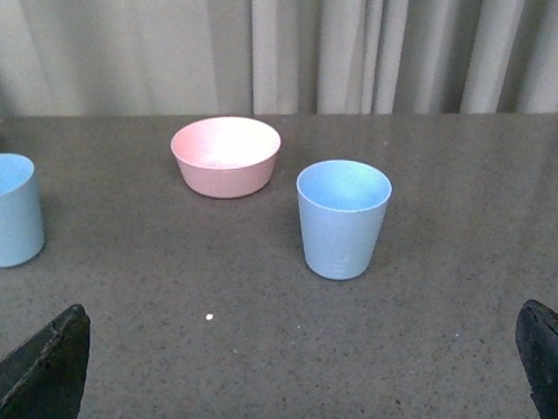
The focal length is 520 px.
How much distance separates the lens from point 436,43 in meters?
0.690

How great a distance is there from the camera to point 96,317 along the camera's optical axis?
40.6 cm

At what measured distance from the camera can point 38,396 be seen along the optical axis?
0.078 meters

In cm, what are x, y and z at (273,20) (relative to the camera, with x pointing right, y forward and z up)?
(-0.8, 64.2, 23.7)

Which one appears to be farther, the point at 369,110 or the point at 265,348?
the point at 369,110

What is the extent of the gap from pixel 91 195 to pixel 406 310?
345 mm

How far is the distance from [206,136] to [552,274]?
384mm

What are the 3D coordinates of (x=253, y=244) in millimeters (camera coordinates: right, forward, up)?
(-24, 485, -33)

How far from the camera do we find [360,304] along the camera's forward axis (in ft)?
1.392

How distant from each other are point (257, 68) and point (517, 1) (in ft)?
1.102

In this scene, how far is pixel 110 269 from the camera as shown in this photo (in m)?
0.454

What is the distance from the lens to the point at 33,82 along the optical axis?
0.694 meters

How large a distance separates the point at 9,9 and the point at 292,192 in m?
0.431

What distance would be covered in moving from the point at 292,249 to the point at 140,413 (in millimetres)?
201

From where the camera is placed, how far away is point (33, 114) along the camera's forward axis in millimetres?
726

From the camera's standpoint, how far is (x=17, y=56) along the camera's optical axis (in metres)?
0.670

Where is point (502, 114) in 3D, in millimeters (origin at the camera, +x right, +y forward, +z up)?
(313, 732, 133)

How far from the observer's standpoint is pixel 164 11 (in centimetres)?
64.3

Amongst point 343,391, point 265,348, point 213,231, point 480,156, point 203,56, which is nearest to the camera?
point 343,391

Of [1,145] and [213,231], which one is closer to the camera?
[213,231]

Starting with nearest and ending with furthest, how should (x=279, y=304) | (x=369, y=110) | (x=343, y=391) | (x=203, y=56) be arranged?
(x=343, y=391) < (x=279, y=304) < (x=203, y=56) < (x=369, y=110)

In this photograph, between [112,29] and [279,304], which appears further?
[112,29]

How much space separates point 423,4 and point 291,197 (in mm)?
327
